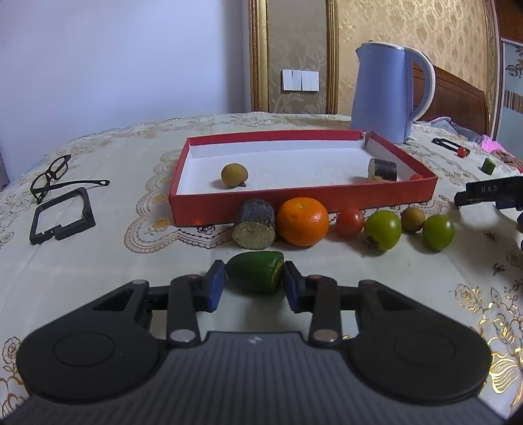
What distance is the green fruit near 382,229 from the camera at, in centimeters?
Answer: Somewhere near 17.6 centimeters.
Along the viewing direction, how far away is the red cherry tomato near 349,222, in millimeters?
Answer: Roughly 196 millimeters.
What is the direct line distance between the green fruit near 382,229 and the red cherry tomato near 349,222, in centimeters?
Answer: About 3.0 centimeters.
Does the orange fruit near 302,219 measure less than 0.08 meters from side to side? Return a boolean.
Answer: true
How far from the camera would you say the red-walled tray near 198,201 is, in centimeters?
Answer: About 20.6 centimeters.
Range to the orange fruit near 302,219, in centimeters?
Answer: It's about 18.5 centimeters away.
